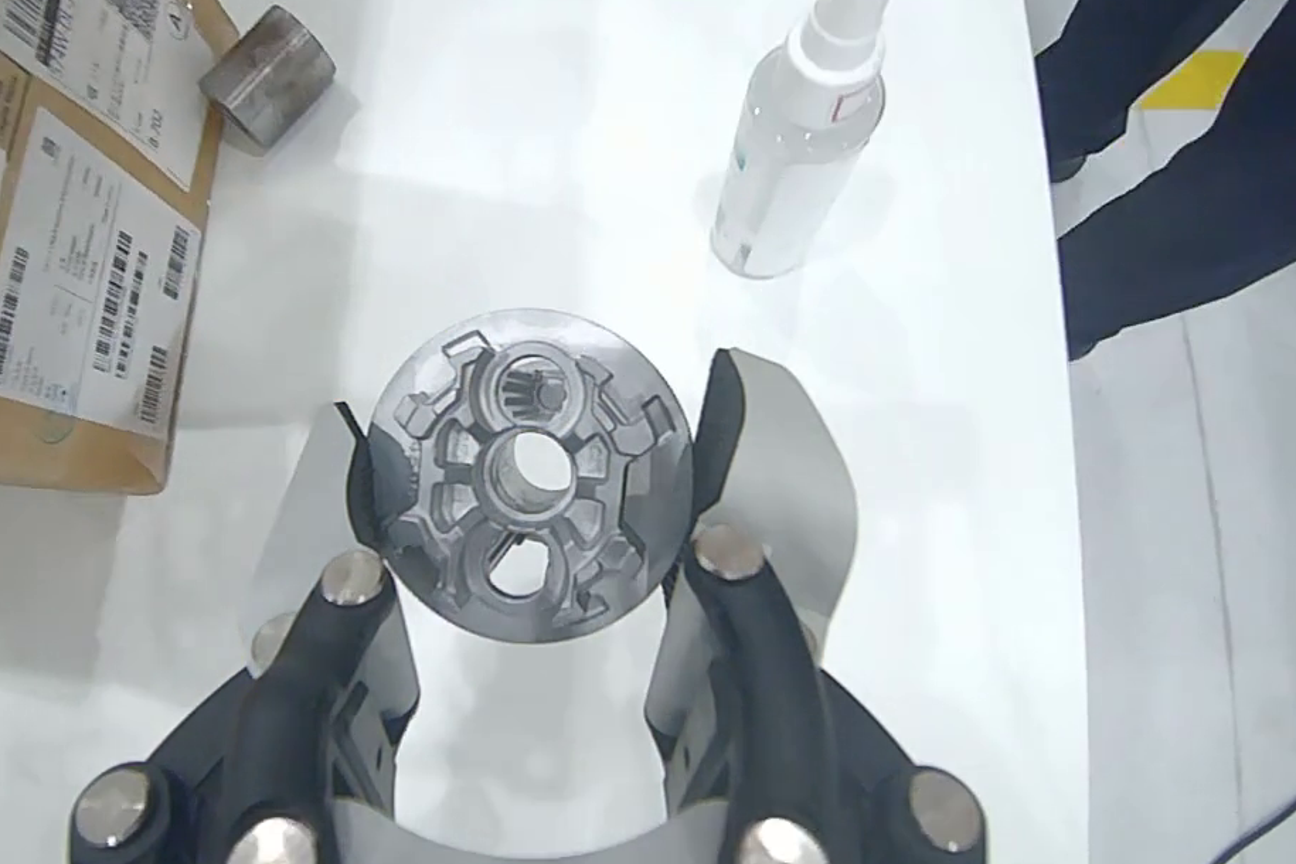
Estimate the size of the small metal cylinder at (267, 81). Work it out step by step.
Actual size ~ 5.3 cm
Endpoints: (226, 123), (312, 35)
Apparent size = sqrt((312 - 226)**2 + (123 - 35)**2) = 123 px
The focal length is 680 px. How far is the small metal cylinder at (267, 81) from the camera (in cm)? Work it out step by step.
Depth = focal length * actual size / apparent size = 680 * 5.3 / 123 = 29.3 cm
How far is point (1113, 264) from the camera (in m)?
0.608
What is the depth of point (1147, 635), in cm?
70.8
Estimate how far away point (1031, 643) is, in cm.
23.7
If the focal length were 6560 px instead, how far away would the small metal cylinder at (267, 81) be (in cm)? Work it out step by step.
Depth = focal length * actual size / apparent size = 6560 * 5.3 / 123 = 282.7 cm
